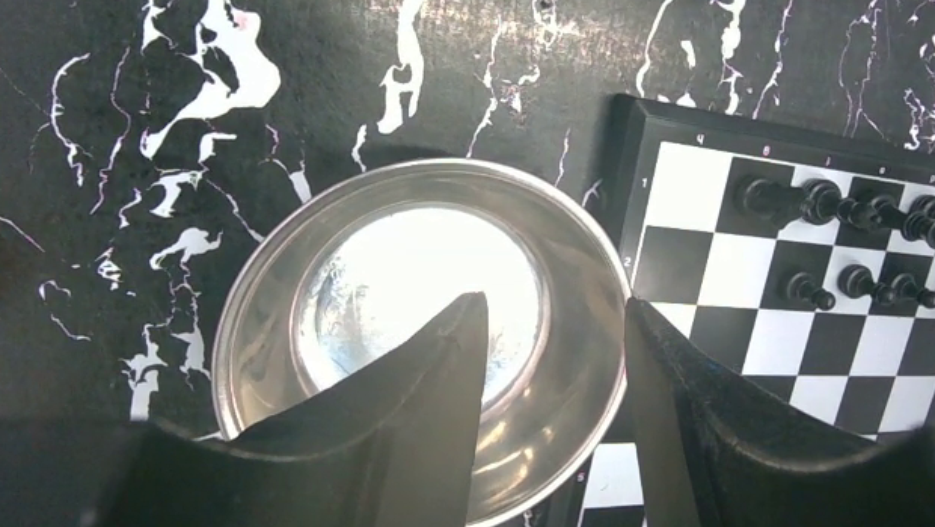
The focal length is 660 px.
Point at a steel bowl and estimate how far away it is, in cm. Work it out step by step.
Location: (435, 228)
Endpoints: (252, 256), (619, 402)
Apparent size = √((619 − 252)² + (402 − 256)²) = 395 px
Actual size ≈ 13.6 cm
Distance from the camera = focal length × actual size / apparent size = 660 × 13.6 / 395 = 22.7 cm
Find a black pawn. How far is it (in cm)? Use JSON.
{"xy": [855, 281], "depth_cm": 29.4}
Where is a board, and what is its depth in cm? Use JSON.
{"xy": [882, 369], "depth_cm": 32.2}
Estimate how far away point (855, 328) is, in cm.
30.8
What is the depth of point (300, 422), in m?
0.077
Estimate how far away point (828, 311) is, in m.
0.276
